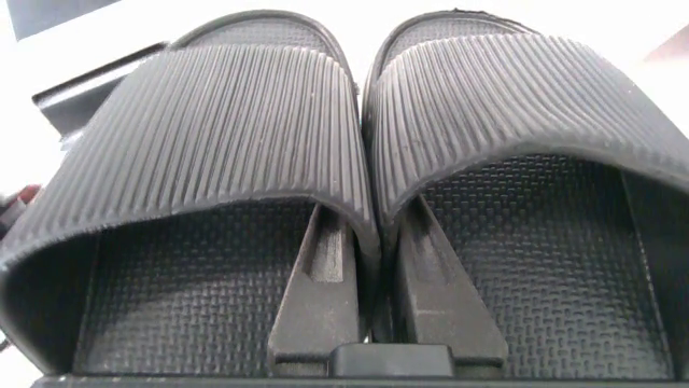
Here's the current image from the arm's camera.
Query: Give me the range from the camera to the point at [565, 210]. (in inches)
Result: 4.9 inches
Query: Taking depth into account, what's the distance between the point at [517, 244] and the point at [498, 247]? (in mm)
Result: 8 millimetres
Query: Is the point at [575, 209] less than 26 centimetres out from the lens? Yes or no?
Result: Yes
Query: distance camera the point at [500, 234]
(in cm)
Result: 12.8 centimetres
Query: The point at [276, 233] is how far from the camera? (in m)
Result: 0.109 metres
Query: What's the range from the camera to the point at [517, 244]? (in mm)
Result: 127 millimetres
